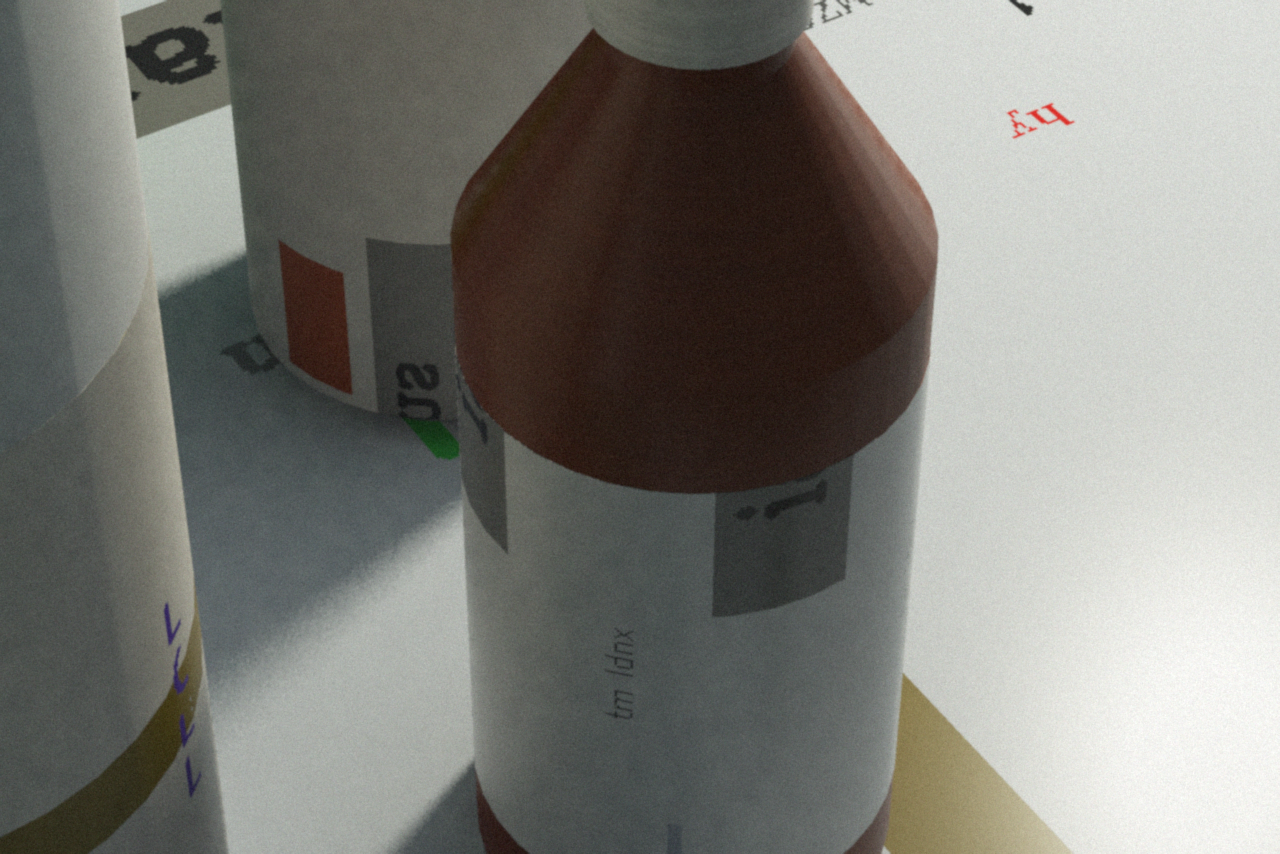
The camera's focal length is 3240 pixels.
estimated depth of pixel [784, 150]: 42.0 centimetres
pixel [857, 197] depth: 42.9 centimetres
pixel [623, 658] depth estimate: 46.0 centimetres
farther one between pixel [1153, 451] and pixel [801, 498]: Pixel [1153, 451]
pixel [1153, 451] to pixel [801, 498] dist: 16.7 centimetres
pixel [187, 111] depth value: 66.4 centimetres
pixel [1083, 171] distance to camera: 65.1 centimetres
